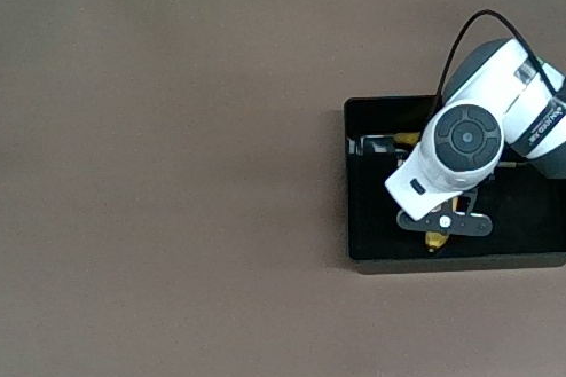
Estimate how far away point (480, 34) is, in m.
1.214
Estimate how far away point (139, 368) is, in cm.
103.7
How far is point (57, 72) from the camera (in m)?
1.189
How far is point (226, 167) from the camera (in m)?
1.141
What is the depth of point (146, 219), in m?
1.110
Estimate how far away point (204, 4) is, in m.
1.234
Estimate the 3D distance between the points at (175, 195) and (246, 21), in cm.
31.5
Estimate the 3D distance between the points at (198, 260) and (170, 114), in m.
0.245
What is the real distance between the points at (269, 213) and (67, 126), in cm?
35.0
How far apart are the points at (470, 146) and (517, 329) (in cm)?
38.7
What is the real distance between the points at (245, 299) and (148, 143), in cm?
29.5
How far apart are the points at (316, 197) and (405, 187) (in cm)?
24.8
